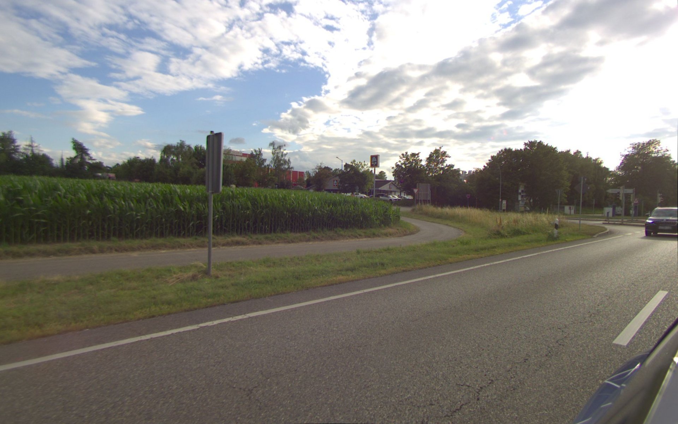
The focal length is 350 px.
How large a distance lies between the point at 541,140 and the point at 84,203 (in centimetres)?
7118

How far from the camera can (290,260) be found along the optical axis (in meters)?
10.7

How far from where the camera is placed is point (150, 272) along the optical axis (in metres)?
8.25

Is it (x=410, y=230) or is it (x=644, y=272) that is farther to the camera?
(x=410, y=230)

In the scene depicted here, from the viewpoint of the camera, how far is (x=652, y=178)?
7892cm

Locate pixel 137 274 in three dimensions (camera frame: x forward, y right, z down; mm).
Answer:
(8085, -4550, 1471)

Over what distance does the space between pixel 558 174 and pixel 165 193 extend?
67.0m

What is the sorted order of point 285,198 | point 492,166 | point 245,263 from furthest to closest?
point 492,166
point 285,198
point 245,263

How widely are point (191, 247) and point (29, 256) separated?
14.1 feet

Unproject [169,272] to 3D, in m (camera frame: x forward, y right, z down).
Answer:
(8.35, -3.93, 1.48)

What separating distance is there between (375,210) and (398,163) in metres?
55.0

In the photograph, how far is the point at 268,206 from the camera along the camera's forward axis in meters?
16.1

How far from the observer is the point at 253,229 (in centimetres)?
1550

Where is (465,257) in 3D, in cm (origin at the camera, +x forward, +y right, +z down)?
(1029, 386, 139)

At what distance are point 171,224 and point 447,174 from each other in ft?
228

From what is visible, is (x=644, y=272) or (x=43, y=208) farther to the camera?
(x=43, y=208)

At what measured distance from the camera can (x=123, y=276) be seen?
7937 mm

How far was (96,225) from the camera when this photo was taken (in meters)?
11.8

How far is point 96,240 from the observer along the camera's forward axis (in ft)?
38.7

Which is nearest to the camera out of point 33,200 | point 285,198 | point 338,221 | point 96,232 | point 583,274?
point 583,274

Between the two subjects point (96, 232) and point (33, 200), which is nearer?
point (33, 200)

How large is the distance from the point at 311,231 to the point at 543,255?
374 inches

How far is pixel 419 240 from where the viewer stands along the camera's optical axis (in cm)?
1852
